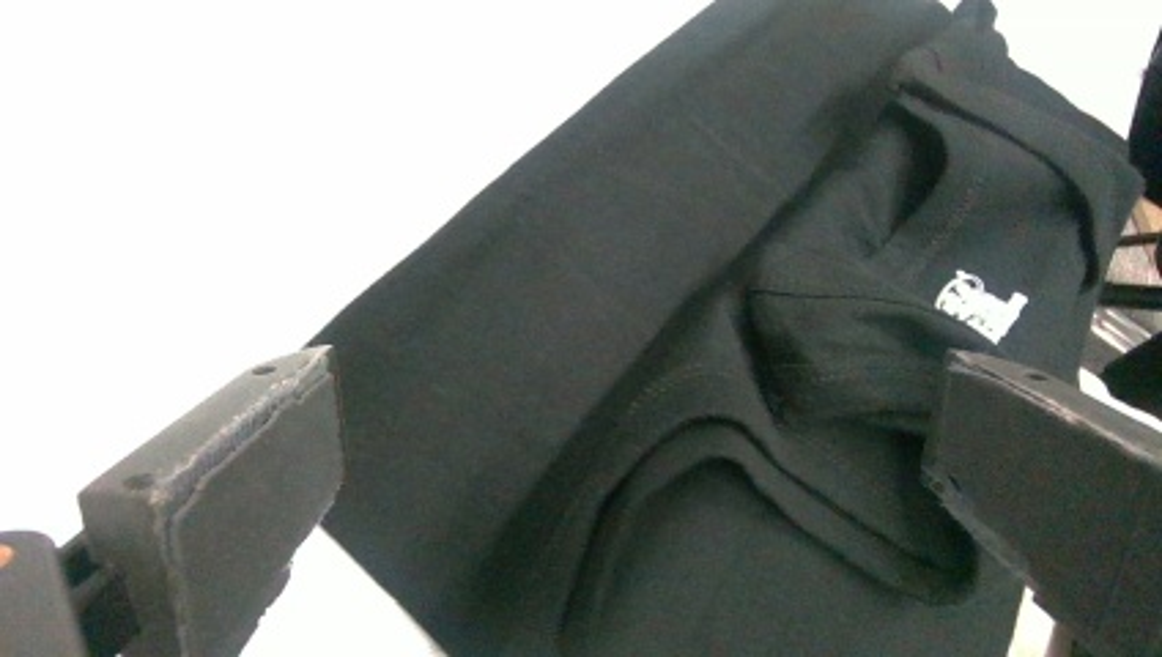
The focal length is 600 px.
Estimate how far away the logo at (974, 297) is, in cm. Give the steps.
Physical size ≈ 2.6 cm
Endpoints: (948, 282), (1014, 322)
Size in pixels = sqrt((1014 - 948)^2 + (322 - 282)^2) = 77 px
Distance from the camera = focal length * physical size / size in pixels = 600 * 2.6 / 77 = 20.3 cm
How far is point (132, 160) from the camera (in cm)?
16.7
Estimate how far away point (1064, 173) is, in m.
0.213
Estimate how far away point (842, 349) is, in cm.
15.6
